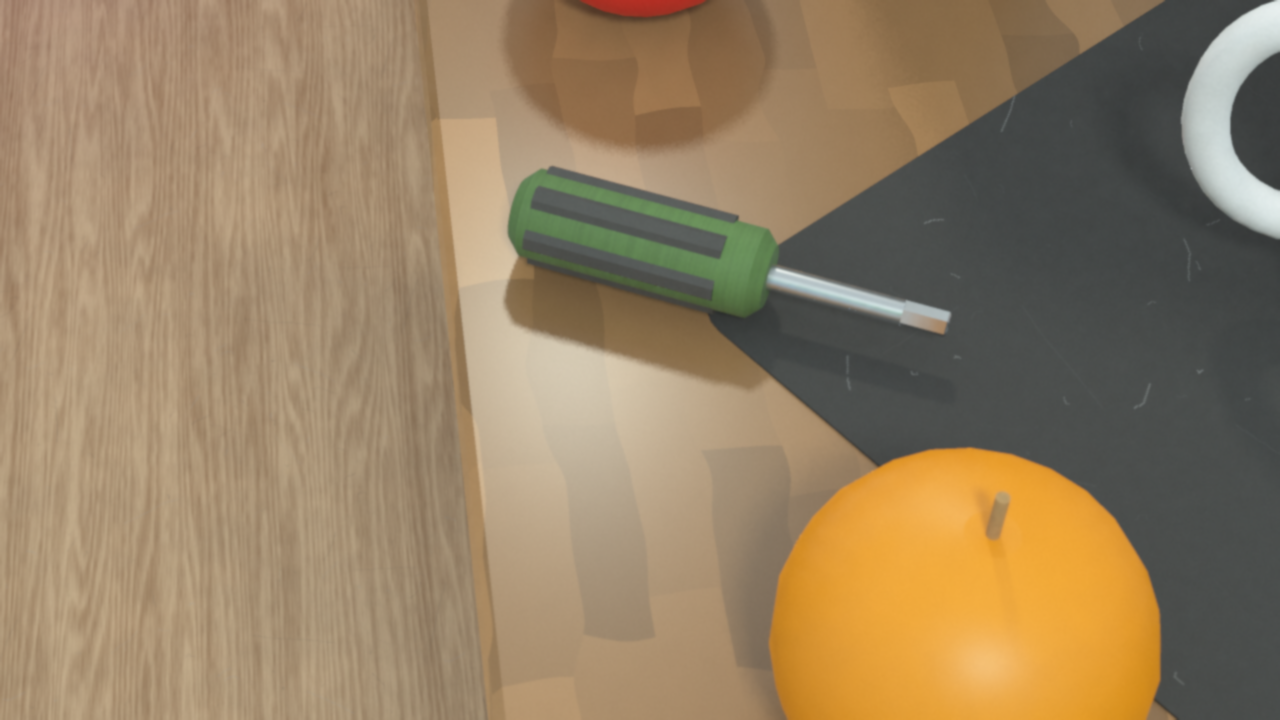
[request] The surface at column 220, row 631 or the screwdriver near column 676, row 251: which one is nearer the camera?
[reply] screwdriver near column 676, row 251
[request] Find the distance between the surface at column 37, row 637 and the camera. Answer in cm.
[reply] 119.1
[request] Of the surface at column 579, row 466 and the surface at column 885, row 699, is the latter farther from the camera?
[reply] no
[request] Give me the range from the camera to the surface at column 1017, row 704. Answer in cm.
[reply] 35.7
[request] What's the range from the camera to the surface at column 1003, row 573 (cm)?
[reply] 36.1
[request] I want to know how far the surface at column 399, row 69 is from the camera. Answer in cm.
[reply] 150.8
